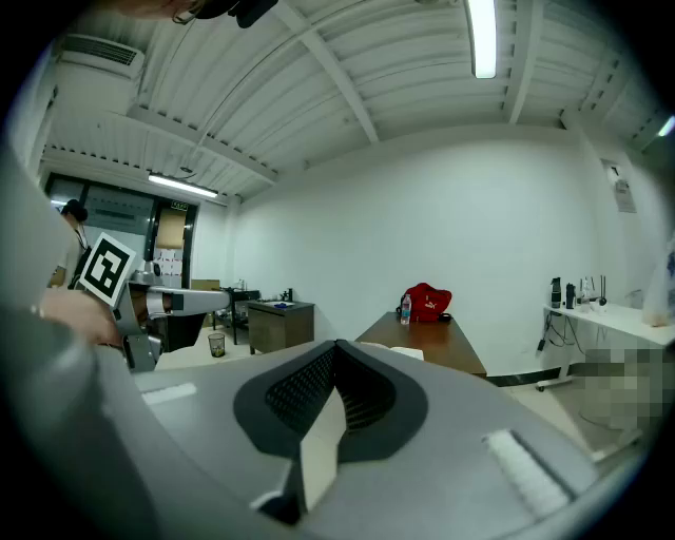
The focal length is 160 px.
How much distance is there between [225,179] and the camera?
2.49m

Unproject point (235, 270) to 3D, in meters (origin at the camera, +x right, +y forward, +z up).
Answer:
(-2.110, 2.963, -0.096)

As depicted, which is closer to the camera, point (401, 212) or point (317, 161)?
point (401, 212)

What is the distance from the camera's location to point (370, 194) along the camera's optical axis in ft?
5.41

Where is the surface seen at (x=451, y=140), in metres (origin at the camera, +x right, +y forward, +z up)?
(1.206, 1.214, 1.328)

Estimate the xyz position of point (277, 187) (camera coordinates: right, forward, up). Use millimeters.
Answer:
(-1031, 2480, 1349)

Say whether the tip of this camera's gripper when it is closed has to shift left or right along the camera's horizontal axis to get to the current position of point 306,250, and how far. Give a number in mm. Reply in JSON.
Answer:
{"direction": "left", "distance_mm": 405}

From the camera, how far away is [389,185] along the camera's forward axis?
1.54 metres

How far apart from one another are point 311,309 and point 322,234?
0.92 meters

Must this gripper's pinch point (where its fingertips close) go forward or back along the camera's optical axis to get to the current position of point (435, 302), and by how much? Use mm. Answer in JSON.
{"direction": "forward", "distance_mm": 997}

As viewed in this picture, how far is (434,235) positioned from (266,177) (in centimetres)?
261.3

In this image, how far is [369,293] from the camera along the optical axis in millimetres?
1588

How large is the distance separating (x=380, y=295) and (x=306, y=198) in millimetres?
1615

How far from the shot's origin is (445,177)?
1.26 metres

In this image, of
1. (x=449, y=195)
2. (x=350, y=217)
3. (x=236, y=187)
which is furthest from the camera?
(x=236, y=187)

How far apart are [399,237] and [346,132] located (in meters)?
1.50

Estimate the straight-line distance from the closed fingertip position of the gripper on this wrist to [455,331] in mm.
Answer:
1061

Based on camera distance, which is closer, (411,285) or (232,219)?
(411,285)

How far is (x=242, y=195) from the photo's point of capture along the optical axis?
10.228 ft

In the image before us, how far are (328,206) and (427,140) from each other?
1388mm

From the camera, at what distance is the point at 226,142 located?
1650 millimetres

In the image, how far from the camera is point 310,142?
1848mm

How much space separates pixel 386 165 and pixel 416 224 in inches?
30.62

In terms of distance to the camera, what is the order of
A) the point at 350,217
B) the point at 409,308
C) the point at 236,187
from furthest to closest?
the point at 236,187 > the point at 350,217 > the point at 409,308

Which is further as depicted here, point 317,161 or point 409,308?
point 317,161

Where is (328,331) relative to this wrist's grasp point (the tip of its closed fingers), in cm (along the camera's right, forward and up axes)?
(-10.6, 168.9, -72.2)

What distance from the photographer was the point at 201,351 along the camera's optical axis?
1664 millimetres
